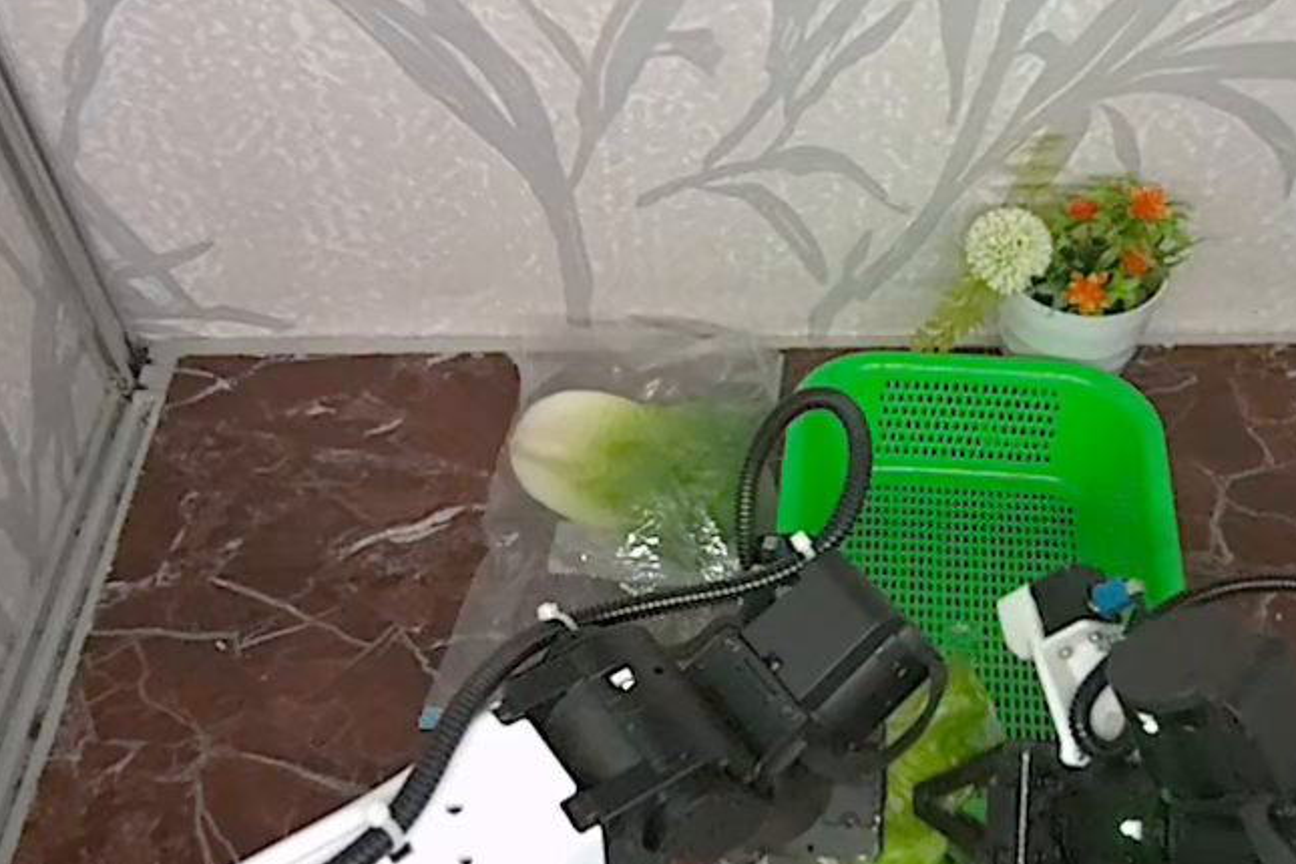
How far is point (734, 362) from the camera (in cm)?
111.6
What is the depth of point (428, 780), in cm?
48.4
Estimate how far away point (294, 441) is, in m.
1.176
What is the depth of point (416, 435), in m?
1.180
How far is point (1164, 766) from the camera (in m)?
0.574
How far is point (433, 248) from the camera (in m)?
1.202
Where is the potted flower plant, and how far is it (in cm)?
(1075, 278), 110.1 cm
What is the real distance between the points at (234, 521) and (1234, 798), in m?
0.816
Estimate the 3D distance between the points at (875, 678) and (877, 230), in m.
0.685
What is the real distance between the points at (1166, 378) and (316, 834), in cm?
91.0
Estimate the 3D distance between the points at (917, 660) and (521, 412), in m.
0.600
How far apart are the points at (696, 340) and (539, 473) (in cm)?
15.5
